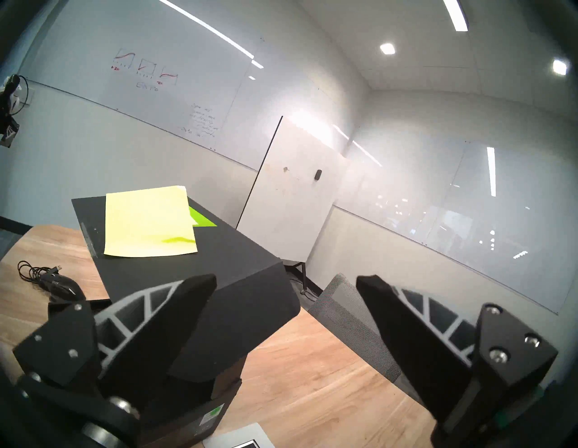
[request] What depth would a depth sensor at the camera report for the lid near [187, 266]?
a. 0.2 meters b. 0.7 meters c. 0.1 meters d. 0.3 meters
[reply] a
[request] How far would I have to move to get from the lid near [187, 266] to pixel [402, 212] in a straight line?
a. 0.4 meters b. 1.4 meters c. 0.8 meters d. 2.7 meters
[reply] d
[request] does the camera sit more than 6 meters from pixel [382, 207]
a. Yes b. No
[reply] b
